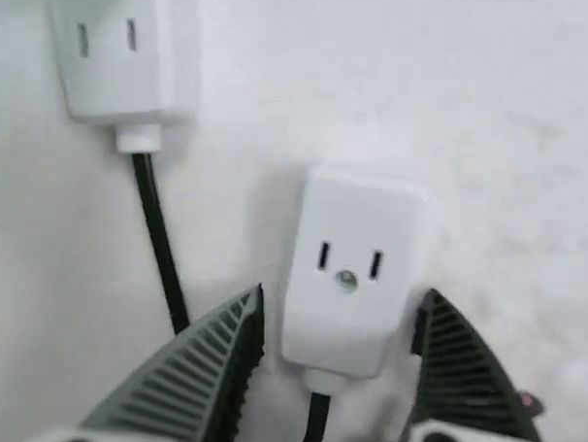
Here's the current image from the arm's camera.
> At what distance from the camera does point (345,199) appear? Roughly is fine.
12 cm
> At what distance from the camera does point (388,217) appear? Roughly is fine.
12 cm
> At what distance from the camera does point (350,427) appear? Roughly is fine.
15 cm
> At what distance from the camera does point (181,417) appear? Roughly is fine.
9 cm
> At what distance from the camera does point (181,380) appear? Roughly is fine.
9 cm
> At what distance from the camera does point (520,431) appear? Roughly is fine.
8 cm
